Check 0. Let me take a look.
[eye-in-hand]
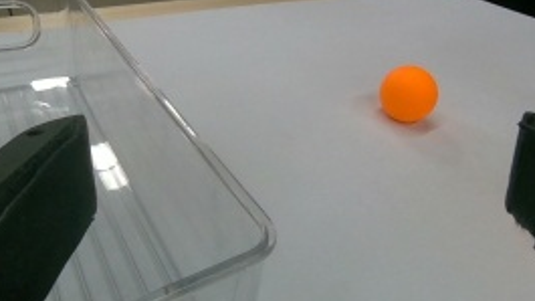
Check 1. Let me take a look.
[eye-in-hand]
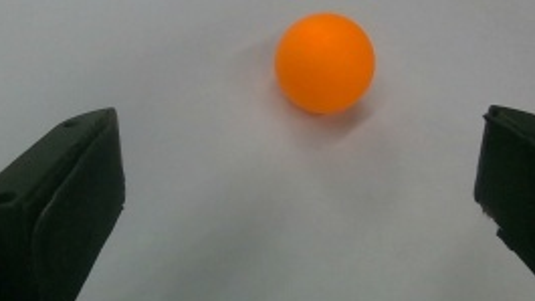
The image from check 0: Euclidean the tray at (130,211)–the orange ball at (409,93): 19.4 centimeters
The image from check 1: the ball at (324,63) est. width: 3.8 centimeters
